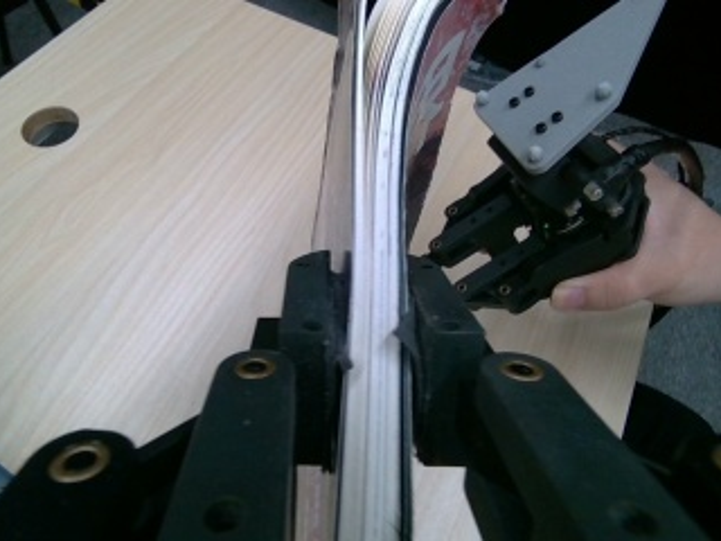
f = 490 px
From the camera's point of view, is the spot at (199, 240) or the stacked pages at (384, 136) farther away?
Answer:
spot at (199, 240)
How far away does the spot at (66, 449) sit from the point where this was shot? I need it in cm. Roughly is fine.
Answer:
6
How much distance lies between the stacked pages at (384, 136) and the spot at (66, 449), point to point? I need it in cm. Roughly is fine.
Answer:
7
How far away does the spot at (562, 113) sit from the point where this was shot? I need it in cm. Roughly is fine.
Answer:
21
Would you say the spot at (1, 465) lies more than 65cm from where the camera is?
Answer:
No.
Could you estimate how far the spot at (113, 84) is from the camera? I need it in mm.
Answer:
449
